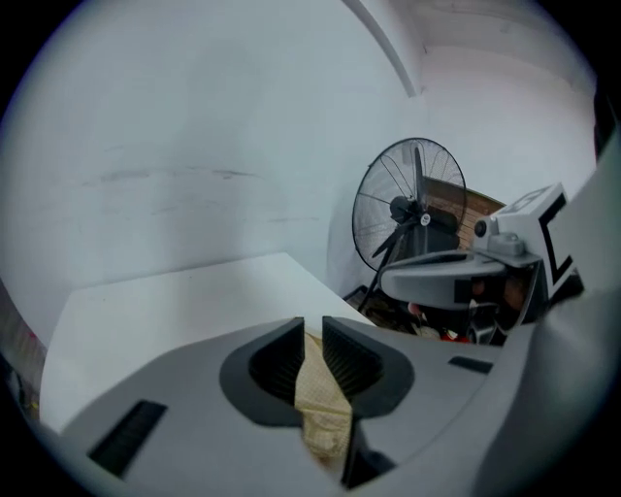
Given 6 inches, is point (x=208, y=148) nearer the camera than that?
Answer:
No.
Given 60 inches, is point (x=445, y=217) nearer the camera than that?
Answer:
Yes.
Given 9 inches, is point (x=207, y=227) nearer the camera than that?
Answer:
No.
